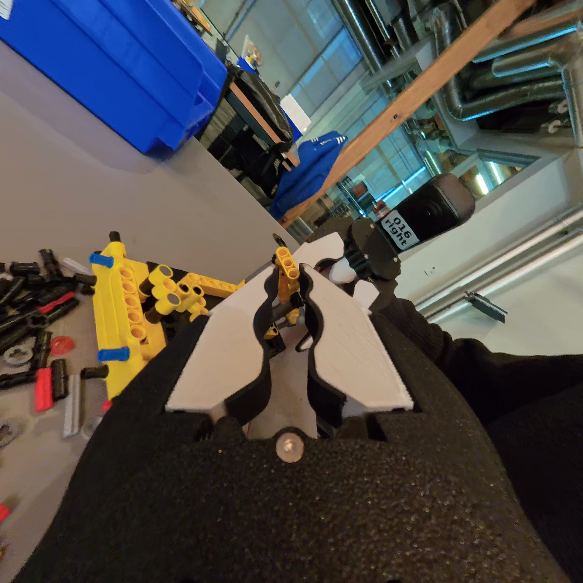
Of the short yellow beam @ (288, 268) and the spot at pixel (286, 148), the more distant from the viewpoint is the spot at pixel (286, 148).
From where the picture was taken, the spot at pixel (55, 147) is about 17.1 centimeters away.
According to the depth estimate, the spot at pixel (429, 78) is 208.2 centimeters from the camera.
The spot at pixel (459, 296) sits 254.2 centimeters from the camera.
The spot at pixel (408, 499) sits 4.5 centimeters from the camera.
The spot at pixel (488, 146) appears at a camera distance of 305.0 centimeters.
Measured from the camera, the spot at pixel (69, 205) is 15.3 centimeters away.
